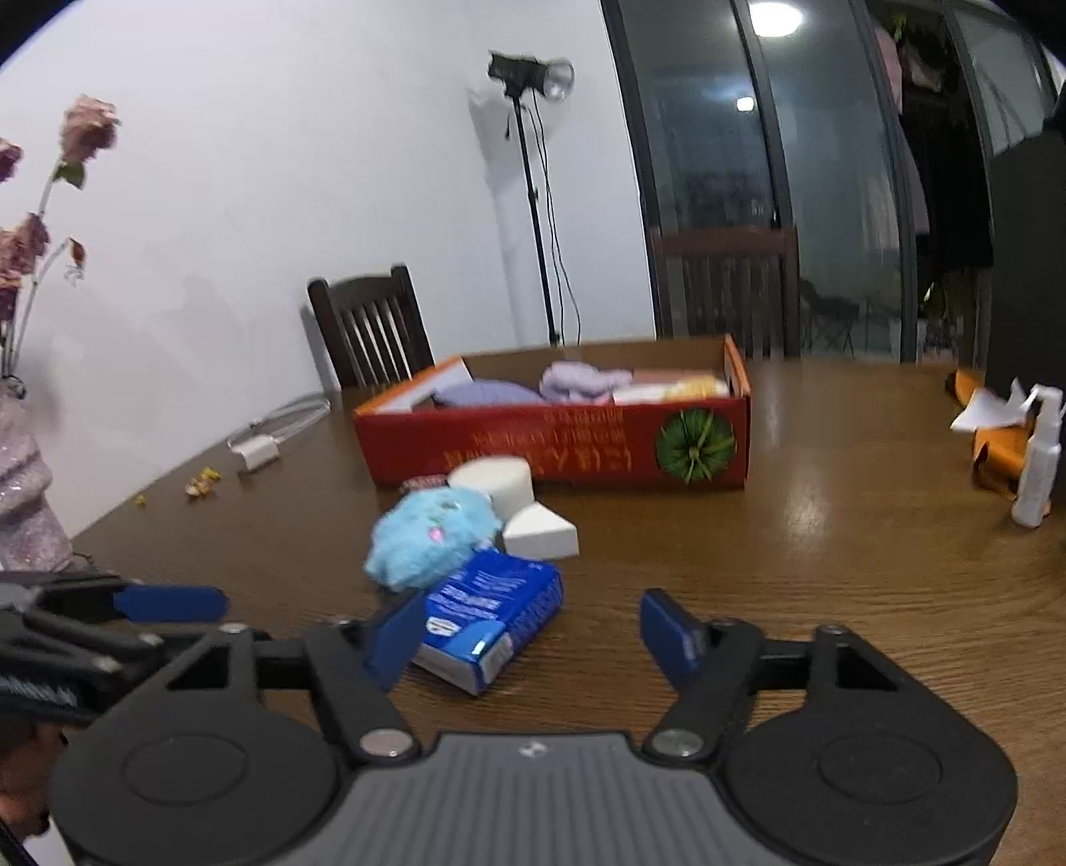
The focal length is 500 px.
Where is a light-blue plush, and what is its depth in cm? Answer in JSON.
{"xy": [434, 530], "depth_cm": 28.2}
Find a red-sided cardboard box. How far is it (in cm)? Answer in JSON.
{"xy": [693, 443], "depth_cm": 33.0}
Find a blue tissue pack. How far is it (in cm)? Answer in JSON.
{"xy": [490, 609], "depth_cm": 22.5}
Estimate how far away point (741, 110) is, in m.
1.45
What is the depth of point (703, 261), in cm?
125.6
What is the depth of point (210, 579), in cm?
33.1
